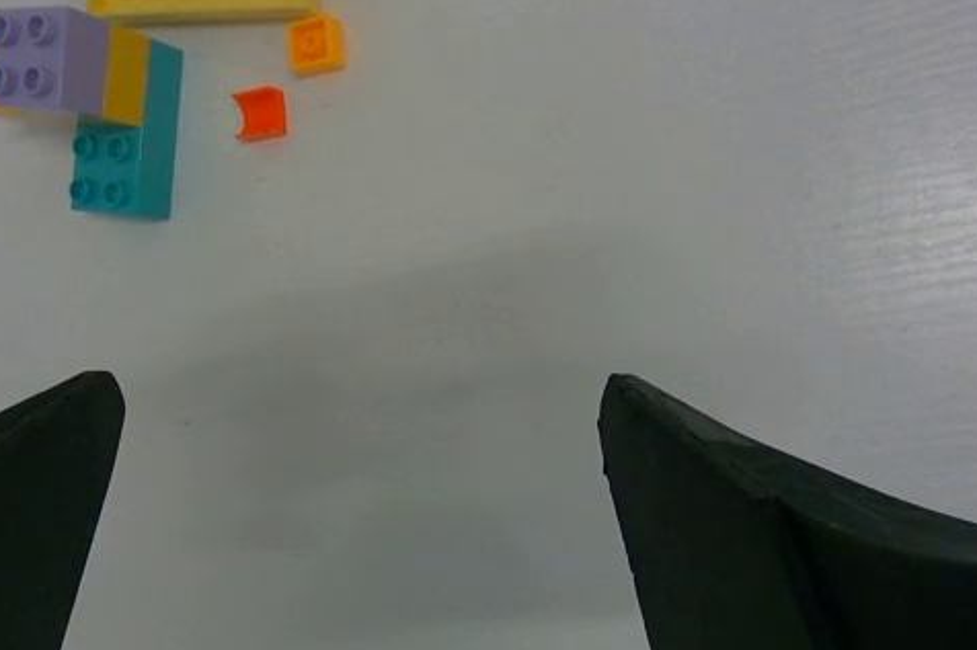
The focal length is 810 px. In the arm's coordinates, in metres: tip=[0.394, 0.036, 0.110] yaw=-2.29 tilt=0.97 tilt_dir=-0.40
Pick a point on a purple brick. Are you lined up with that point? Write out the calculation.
Purple brick: at (50, 50)
Spot straight below the gripper: (518, 359)
Error right in the image ≈ -0.130 m
Error up in the image ≈ 0.096 m
Image right, in the arm's axes = (cos(yaw), sin(yaw)) = (cos(-2.29), sin(-2.29)) = (-0.659, -0.752)
Image up, in the arm's axes = (-sin(yaw), cos(yaw)) = (0.752, -0.659)
Move = error right · image right + error up · image up = -0.130 · (-0.659, -0.752) + 0.096 · (0.752, -0.659) = (0.158, 0.034) m
Target = tip + move = (0.394, 0.036) + (0.158, 0.034) = (0.552, 0.070) m
Distance to move = √(0.158² + 0.034²) = 0.162 m
Lined up (within 0.02 m)? 0.162 ≥ 0.02, so no
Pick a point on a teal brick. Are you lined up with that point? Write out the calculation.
Teal brick: at (124, 167)
Spot straight below the gripper: (518, 359)
Error right in the image ≈ -0.137 m
Error up in the image ≈ 0.067 m
Image right, in the arm's axes = (cos(yaw), sin(yaw)) = (cos(-2.29), sin(-2.29)) = (-0.659, -0.752)
Image up, in the arm's axes = (-sin(yaw), cos(yaw)) = (0.752, -0.659)
Move = error right · image right + error up · image up = -0.137 · (-0.659, -0.752) + 0.067 · (0.752, -0.659) = (0.141, 0.059) m
Target = tip + move = (0.394, 0.036) + (0.141, 0.059) = (0.535, 0.095) m
Distance to move = √(0.141² + 0.059²) = 0.153 m
Lined up (within 0.02 m)? 0.153 ≥ 0.02, so no
